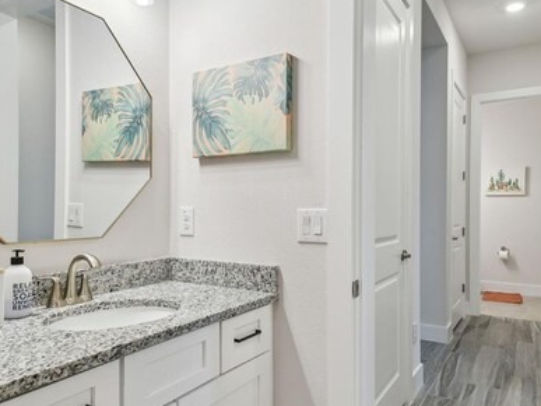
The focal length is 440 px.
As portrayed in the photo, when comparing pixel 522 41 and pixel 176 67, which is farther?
pixel 522 41

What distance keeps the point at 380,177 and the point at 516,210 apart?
14.7 ft

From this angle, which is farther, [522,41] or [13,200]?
[522,41]

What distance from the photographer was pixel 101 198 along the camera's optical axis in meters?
1.61

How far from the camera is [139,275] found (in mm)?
1678

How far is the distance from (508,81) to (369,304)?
3.96 meters

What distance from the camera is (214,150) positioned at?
169cm

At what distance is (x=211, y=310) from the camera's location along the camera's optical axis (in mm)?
1300

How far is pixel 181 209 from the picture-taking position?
6.01ft

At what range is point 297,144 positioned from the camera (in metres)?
1.55

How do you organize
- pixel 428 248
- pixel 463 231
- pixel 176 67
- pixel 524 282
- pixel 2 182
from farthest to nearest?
1. pixel 524 282
2. pixel 463 231
3. pixel 428 248
4. pixel 176 67
5. pixel 2 182

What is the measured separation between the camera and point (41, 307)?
135 cm

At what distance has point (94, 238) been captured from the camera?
5.15 feet

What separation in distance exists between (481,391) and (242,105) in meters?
2.33

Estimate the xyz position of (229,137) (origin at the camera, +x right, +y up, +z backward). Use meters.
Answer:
(-0.15, 0.24, -1.65)

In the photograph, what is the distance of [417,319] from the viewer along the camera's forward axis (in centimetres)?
279

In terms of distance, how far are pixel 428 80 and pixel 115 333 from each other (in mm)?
3401

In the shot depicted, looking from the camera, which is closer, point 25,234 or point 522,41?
point 25,234

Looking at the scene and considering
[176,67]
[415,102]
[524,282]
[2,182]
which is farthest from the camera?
[524,282]

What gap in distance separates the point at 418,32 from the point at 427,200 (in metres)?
1.48

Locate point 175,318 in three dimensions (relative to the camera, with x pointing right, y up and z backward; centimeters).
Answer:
(-26, -32, -121)

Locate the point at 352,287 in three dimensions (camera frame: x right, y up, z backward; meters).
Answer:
(0.26, -0.27, -1.41)

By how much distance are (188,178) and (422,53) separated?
2.78 meters
